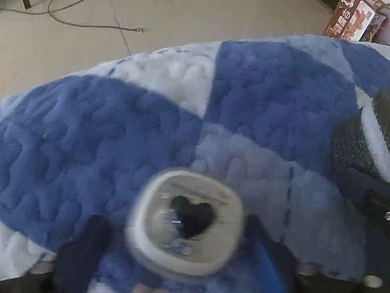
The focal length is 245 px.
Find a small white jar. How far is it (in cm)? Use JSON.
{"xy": [185, 220], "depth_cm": 8.6}
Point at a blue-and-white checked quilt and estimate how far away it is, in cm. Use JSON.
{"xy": [79, 141], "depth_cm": 12.5}
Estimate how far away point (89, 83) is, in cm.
13.7
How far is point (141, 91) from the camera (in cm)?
13.8
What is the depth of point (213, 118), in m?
0.138
